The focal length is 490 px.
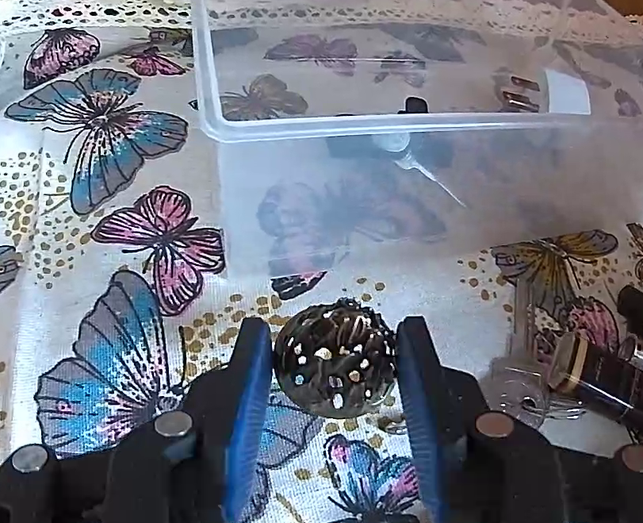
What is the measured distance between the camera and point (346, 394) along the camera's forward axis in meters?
0.11

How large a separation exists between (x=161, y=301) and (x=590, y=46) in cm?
30.0

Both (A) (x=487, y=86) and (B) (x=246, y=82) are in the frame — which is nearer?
(B) (x=246, y=82)

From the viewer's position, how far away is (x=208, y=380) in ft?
0.30

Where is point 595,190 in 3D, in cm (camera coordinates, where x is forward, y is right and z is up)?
(18.6, 11.8, 2.8)

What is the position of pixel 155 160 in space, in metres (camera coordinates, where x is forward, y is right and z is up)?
(0.200, -0.073, 0.043)

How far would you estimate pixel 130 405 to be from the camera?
0.466 feet

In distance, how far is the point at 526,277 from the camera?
0.20 m

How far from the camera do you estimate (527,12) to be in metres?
0.29

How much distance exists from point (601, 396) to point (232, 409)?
13.8 centimetres

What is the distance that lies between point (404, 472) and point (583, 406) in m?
0.08

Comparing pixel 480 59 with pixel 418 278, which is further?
pixel 480 59

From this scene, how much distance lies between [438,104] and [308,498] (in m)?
0.22

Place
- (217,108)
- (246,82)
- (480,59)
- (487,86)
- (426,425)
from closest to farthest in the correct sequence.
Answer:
(426,425) < (217,108) < (246,82) < (487,86) < (480,59)

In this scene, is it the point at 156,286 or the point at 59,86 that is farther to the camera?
the point at 59,86

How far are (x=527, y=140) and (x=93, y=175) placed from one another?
0.17 meters

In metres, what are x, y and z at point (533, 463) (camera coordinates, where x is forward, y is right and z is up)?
(0.066, 0.032, -0.032)

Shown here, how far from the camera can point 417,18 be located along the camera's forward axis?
32.5 cm

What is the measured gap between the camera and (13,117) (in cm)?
19.7

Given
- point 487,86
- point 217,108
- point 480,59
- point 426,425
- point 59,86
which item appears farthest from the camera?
point 480,59

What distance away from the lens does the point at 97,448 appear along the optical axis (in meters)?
0.13

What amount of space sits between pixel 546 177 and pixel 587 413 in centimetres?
9.2

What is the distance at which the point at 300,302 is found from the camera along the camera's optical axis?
0.569 feet
